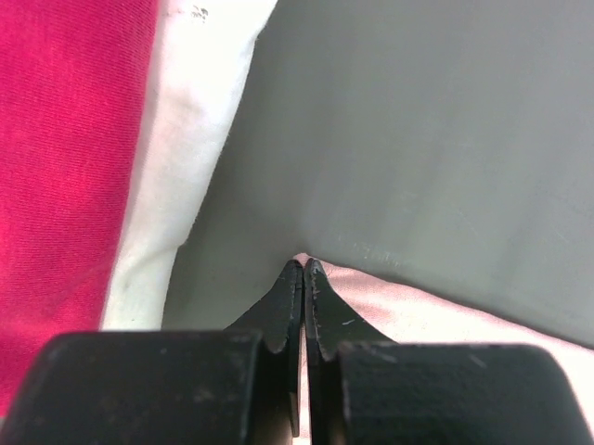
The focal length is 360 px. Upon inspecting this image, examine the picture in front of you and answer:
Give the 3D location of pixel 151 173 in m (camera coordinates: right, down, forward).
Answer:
(-0.044, -0.015, 0.106)

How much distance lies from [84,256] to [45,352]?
6.8 cm

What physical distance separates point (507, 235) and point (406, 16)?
0.10 m

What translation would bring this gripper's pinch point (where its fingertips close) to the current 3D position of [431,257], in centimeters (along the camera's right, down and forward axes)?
(5.6, -0.4, 0.9)

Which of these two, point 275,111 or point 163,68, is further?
point 275,111

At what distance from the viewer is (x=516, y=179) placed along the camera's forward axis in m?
0.16

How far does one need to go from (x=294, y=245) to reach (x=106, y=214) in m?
0.07

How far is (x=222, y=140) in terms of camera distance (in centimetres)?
11.7

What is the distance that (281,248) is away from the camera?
0.486ft

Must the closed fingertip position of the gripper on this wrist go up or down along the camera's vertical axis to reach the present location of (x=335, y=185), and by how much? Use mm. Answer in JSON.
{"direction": "up", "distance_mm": 34}

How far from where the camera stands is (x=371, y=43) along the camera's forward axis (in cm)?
14.0

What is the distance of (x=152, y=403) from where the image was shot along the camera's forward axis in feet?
0.10

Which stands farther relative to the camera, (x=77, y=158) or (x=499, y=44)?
(x=499, y=44)

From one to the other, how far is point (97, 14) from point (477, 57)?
0.449 feet

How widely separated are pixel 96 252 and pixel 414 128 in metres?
0.12

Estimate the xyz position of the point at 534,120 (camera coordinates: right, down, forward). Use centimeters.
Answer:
(10.0, -4.4, 15.5)

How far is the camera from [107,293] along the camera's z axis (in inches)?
4.30

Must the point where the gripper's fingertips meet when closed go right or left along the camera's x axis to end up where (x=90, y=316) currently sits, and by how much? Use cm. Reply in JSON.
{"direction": "left", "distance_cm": 6.3}

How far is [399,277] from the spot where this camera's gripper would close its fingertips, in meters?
0.04

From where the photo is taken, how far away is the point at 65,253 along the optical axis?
3.51 inches

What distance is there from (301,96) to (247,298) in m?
0.08

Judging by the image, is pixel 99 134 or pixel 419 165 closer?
pixel 99 134

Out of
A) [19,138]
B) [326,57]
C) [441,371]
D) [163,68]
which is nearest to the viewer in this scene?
[441,371]

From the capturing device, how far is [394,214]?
15.3 cm

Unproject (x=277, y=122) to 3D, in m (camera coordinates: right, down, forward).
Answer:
(-0.010, -0.039, 0.139)

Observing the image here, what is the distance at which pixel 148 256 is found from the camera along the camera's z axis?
0.12 metres

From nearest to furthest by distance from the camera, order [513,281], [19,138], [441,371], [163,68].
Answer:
[441,371]
[19,138]
[163,68]
[513,281]
